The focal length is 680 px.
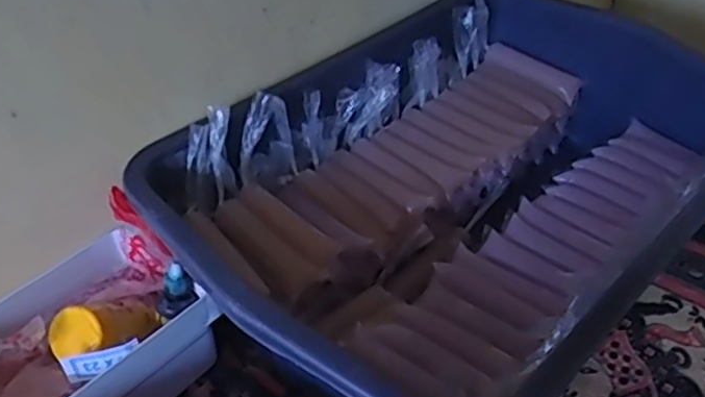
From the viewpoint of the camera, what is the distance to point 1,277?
51.2 cm

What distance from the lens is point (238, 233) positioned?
56.0cm

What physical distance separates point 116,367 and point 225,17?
0.291m

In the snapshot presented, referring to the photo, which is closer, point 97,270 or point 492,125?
point 97,270

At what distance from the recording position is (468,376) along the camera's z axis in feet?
1.523

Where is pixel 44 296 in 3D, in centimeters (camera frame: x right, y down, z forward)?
(-23.9, 7.7, 55.0)

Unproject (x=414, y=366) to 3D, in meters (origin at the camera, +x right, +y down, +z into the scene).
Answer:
(0.044, 0.118, 0.471)

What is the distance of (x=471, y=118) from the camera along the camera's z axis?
712 mm

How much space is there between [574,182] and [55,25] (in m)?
0.443

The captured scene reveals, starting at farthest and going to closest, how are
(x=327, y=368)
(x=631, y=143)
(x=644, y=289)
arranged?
(x=631, y=143), (x=644, y=289), (x=327, y=368)

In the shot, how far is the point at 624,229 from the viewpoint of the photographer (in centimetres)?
57.1

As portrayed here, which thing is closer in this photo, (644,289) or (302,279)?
(302,279)

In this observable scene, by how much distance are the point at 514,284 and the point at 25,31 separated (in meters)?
0.389

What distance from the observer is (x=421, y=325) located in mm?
506

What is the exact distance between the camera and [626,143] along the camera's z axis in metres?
0.670

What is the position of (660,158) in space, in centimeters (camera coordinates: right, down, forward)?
(30.2, -3.9, 64.8)

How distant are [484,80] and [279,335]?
453 millimetres

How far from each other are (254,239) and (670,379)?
36.0 cm

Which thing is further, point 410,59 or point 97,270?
point 410,59

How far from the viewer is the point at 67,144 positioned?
0.508 meters

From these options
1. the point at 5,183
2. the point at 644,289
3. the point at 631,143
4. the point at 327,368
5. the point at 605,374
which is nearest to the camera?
the point at 327,368

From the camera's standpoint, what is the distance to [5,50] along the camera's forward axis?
467mm

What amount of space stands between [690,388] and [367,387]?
0.307 metres
